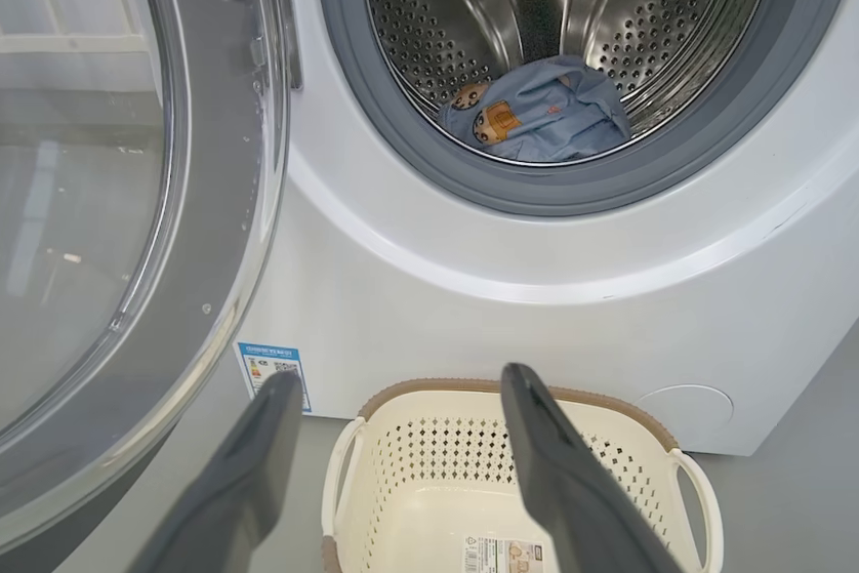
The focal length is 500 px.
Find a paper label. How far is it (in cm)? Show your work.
Pixel: (501, 561)
Endpoints: (463, 563), (544, 570)
Apparent size = √((544 - 463)² + (570 - 563)²) = 81 px
Real size ≈ 7.6 cm
Depth = focal length · real size / apparent size = 500 · 7.6 / 81 = 46.9 cm
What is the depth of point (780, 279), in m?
0.388
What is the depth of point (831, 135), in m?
0.328
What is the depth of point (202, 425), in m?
0.597
